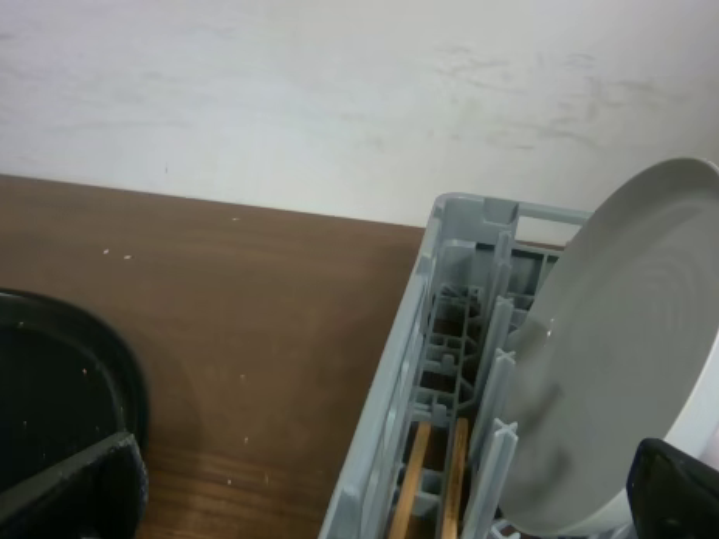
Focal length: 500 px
fingertip advance needed to reach the square grey dishwasher rack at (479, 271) - 0.350 metres
L/R of the square grey dishwasher rack w.r.t. gripper - right
